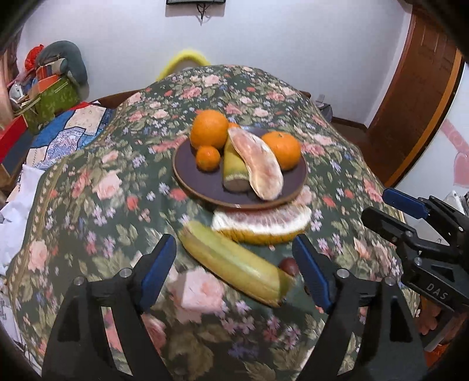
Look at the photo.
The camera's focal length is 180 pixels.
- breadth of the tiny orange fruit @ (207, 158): 3.2 cm.
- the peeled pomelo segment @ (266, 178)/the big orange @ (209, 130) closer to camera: The peeled pomelo segment.
